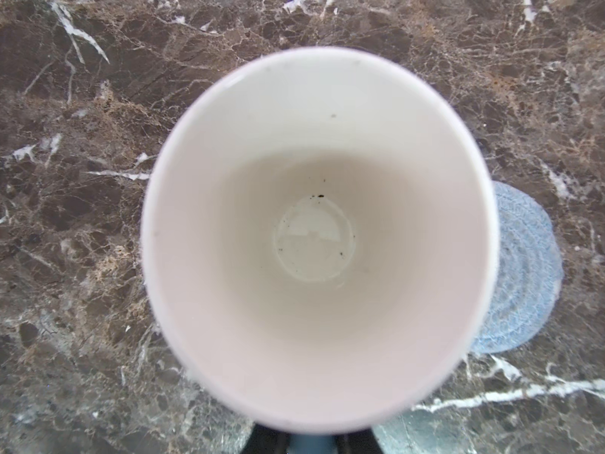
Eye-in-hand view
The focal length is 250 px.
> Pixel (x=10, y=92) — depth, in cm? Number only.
22.5
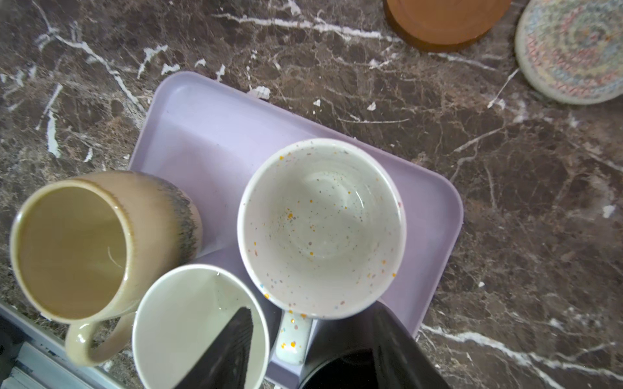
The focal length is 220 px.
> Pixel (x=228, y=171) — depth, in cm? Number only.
21.9
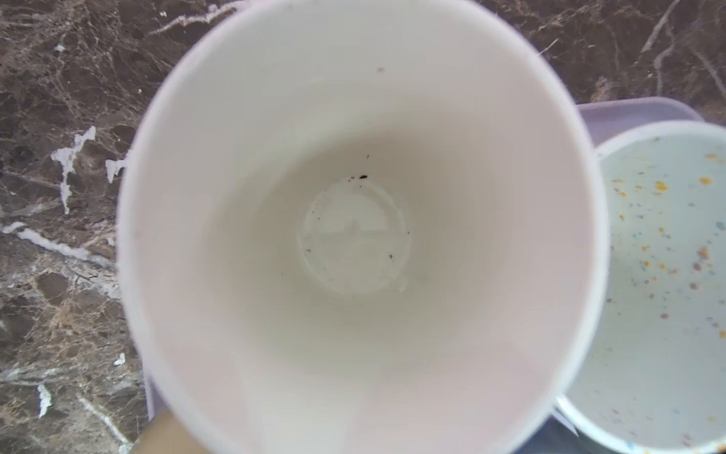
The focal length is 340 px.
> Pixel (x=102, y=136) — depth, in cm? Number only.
17.8
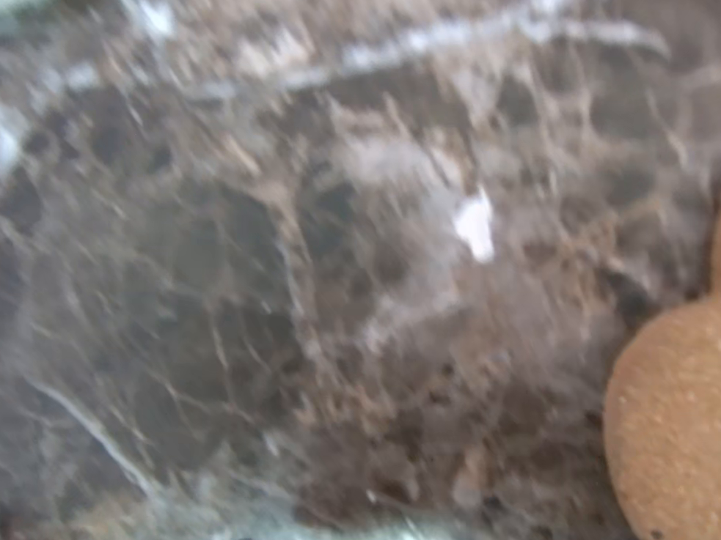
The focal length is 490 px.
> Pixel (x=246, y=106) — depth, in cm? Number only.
10.5
